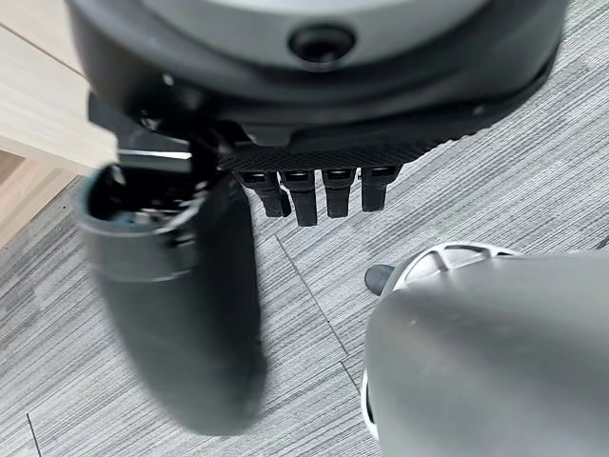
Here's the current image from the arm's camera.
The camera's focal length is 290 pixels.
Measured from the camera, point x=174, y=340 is 3 inches away.
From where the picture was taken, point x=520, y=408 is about 4 inches away.
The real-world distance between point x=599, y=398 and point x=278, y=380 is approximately 25 inches.
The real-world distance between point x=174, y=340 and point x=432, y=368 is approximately 4 inches.
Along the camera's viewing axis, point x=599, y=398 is 3 inches out.
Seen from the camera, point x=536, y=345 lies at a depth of 4 inches.
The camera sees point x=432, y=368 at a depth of 5 inches.
